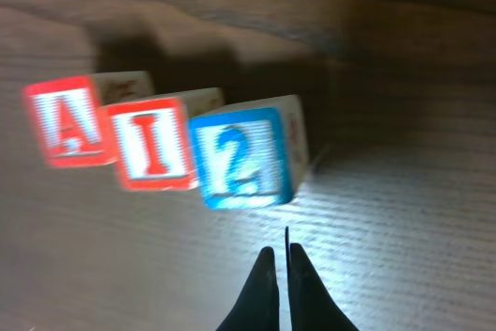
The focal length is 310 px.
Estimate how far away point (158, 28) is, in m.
0.116
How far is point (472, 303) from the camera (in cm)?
11.7
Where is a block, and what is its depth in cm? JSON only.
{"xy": [64, 101], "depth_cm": 10.1}
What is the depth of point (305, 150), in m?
0.111
